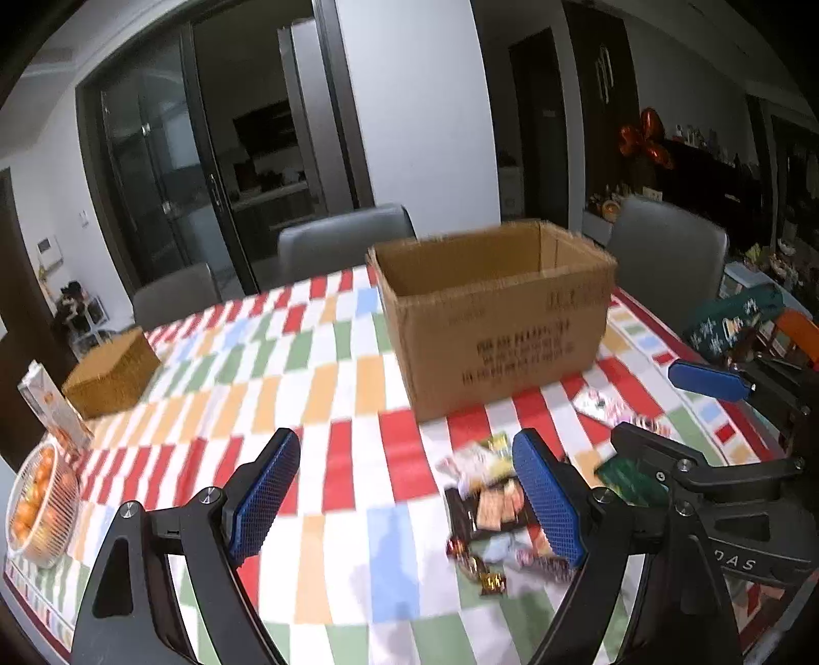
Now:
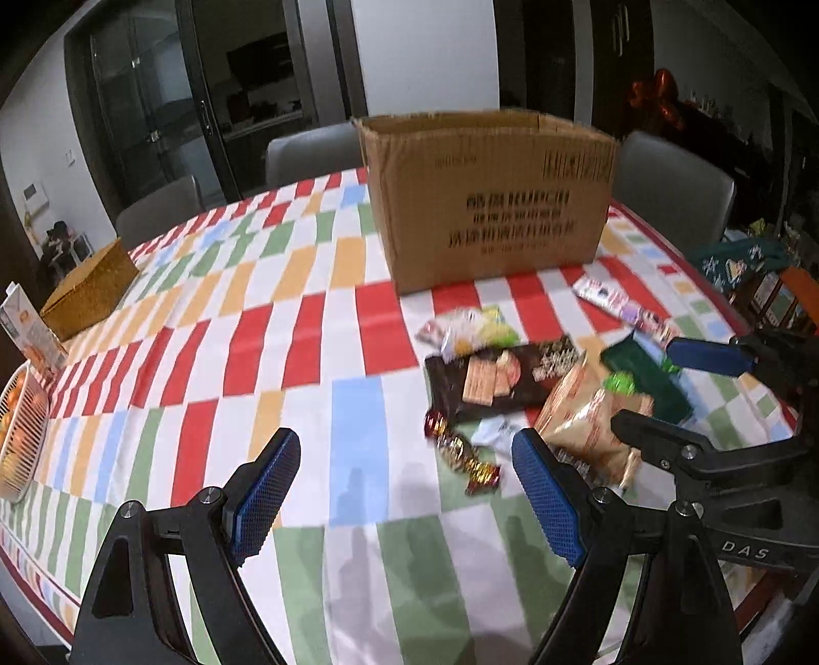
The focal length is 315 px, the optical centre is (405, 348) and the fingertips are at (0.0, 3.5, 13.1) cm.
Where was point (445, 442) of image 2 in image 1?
[463, 559]
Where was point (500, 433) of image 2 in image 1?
[507, 551]
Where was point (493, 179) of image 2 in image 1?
[500, 325]
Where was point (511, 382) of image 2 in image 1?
[516, 508]
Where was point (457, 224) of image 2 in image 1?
[469, 366]
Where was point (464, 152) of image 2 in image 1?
[474, 308]
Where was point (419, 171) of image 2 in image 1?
[435, 330]
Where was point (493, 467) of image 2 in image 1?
[501, 577]
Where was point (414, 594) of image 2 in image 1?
out of view
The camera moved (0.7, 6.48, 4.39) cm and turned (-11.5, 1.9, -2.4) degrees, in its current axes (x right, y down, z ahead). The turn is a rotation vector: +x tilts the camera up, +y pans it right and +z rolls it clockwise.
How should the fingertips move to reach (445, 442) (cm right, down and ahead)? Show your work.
Same point in image 1: (463, 559)
Lens distortion: too large to triangulate
Estimated depth ≈ 18.4 cm
Right of the camera ≈ 2.4 cm
Down from the camera ≈ 5.7 cm
Offset = (right, down, depth) − fingertips = (2.4, 5.7, 18.4) − (0.0, 3.5, 13.1) = (2.4, 2.2, 5.3) cm
Would closing now pinch that exact spot? no
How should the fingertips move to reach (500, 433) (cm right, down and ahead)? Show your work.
Same point in image 1: (507, 551)
Lens distortion: too large to triangulate
Estimated depth ≈ 18.2 cm
Right of the camera ≈ 5.8 cm
Down from the camera ≈ 5.2 cm
Offset = (right, down, depth) − fingertips = (5.8, 5.2, 18.2) − (0.0, 3.5, 13.1) = (5.8, 1.7, 5.1) cm
Would closing now pinch that exact spot? no
